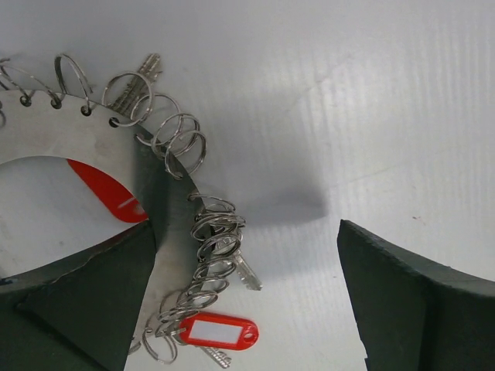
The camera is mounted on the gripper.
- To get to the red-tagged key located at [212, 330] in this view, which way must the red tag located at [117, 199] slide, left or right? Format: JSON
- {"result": "right"}
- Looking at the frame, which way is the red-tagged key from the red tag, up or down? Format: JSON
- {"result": "down"}
